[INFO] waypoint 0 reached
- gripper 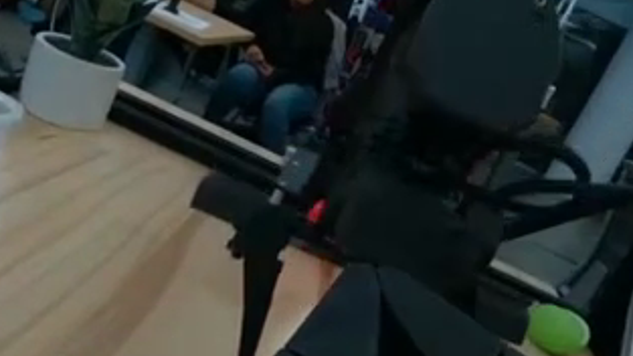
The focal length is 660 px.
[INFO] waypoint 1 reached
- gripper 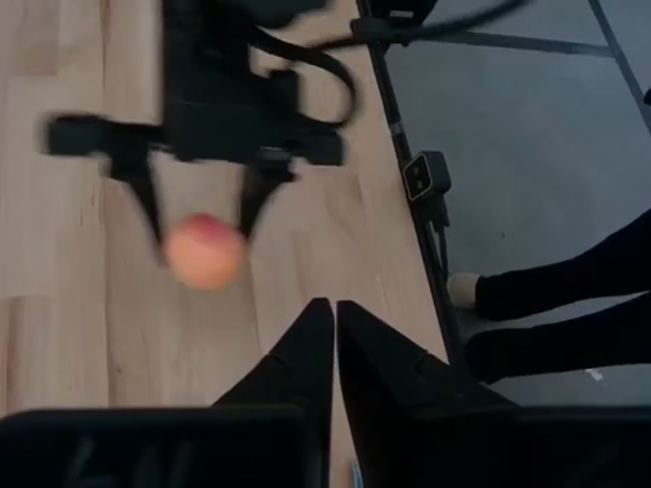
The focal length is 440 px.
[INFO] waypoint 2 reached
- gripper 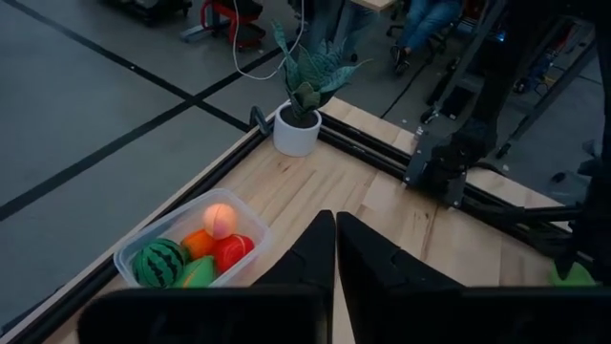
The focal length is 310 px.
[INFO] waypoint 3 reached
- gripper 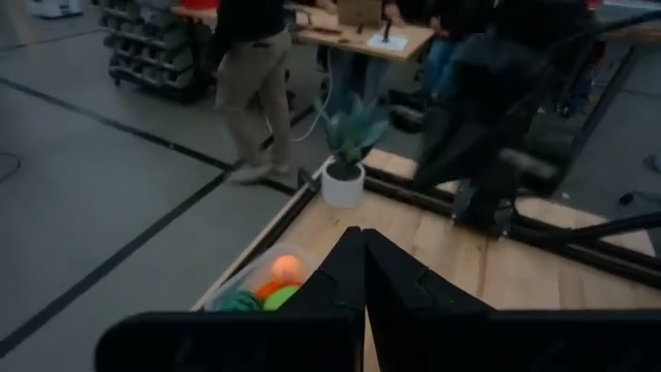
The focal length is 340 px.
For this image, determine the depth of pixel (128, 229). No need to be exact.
About 1834 mm
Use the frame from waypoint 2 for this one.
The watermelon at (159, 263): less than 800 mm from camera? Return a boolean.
True
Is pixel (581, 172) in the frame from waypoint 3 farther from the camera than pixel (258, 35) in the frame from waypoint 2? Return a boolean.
False
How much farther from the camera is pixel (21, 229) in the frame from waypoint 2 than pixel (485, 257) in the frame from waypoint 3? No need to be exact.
624 mm
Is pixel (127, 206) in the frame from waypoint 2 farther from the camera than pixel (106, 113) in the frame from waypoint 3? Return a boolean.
False
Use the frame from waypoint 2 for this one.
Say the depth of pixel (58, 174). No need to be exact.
About 1530 mm
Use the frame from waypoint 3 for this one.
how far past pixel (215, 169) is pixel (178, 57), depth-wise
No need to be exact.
About 609 mm
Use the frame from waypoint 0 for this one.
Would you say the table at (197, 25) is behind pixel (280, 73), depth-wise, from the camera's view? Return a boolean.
False
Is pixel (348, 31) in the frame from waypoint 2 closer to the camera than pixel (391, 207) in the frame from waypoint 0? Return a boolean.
False
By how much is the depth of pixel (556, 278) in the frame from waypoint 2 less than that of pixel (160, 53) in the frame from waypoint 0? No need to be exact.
1955 mm
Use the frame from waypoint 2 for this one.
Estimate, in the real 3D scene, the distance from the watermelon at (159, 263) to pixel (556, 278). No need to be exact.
About 684 mm
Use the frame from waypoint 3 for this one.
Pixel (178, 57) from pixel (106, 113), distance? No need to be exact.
About 787 mm
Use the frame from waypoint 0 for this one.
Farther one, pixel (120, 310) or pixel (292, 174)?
Pixel (292, 174)
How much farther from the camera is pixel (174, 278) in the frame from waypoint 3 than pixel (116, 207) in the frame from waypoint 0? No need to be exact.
1018 mm
